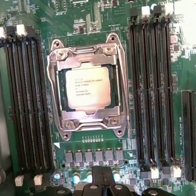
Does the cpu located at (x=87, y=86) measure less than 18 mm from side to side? no
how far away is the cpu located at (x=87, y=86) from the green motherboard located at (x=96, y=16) approximately 69 mm
